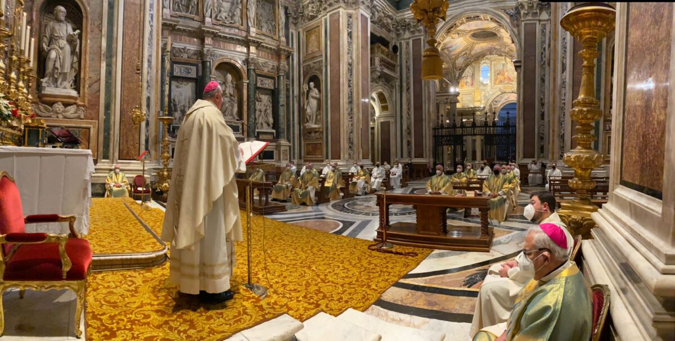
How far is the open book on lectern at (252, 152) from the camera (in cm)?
294.1
